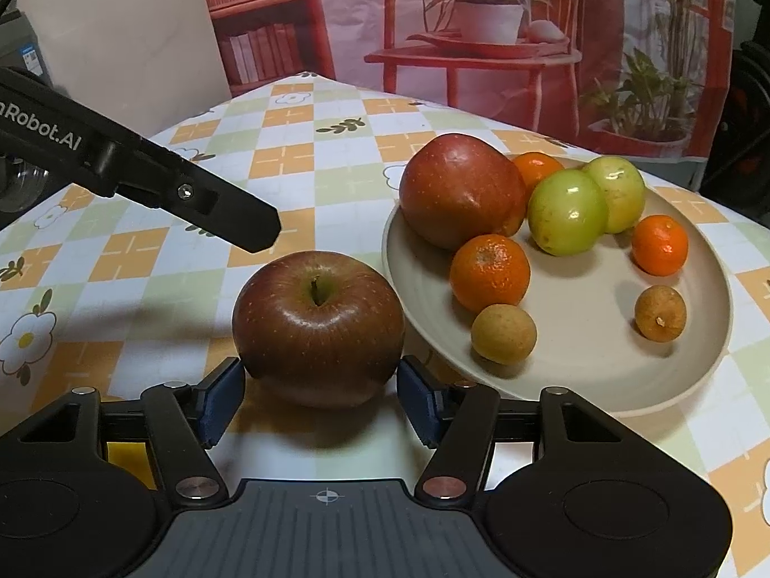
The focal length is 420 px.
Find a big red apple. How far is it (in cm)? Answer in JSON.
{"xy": [317, 321], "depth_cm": 12.7}
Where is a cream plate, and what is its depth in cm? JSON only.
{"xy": [580, 301], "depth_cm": 18.4}
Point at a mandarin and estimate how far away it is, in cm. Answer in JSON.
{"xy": [489, 270], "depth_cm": 17.3}
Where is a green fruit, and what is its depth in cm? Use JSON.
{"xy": [567, 207], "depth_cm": 18.6}
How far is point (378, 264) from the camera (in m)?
0.235
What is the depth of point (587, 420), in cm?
7.1
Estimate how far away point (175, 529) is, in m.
0.046
